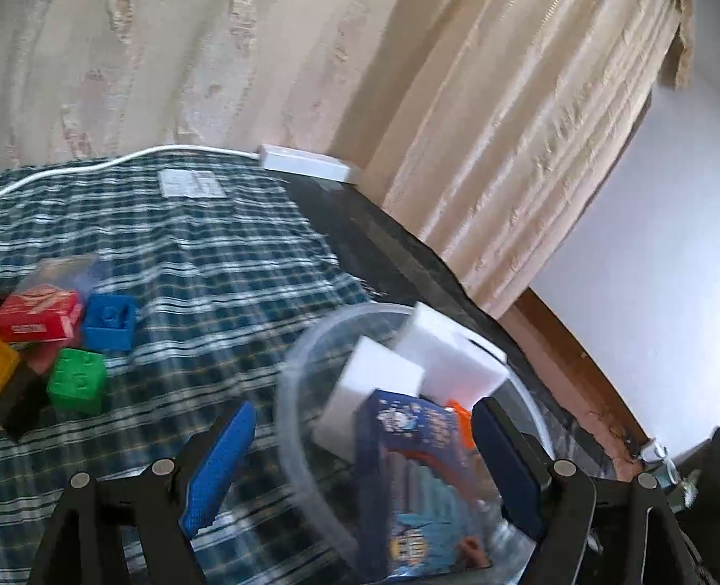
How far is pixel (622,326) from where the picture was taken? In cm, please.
185.2
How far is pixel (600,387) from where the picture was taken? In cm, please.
198.6
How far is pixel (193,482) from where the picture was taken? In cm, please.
6.2
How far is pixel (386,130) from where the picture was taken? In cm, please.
50.2
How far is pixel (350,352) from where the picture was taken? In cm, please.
24.1
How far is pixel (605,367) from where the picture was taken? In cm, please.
197.5
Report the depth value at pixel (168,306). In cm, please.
20.5
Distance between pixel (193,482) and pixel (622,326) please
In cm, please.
272.7
